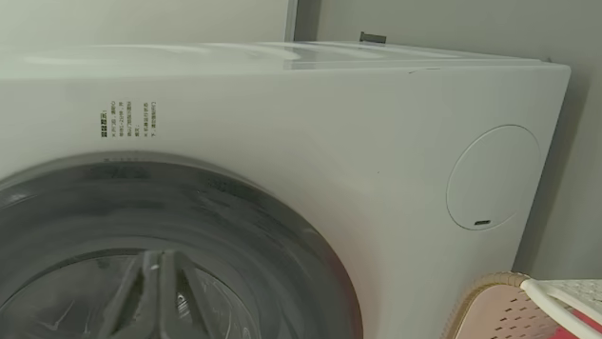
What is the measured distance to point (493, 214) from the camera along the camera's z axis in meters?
0.55

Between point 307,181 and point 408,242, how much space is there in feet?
0.45

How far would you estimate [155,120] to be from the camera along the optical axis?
1.307ft

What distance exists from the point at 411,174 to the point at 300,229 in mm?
132

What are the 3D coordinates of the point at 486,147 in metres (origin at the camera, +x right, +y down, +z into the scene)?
(0.178, -0.018, 0.531)

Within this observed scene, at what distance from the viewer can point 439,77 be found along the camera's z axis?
1.626 ft

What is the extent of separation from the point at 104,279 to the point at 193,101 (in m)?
0.19

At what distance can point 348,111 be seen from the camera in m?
0.47

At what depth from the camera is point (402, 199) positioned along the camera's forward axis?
0.51m

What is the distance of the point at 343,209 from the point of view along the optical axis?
0.49m

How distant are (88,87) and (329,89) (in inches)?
8.30

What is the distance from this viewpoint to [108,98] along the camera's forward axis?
1.249 feet

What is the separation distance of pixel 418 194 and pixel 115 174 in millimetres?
304

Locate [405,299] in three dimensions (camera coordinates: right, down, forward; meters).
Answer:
(0.113, 0.143, 0.540)

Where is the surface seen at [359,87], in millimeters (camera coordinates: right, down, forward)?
(49, -72, 466)

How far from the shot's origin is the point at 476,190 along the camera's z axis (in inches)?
21.23

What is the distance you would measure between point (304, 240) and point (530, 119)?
261 millimetres

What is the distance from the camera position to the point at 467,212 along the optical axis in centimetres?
54.2
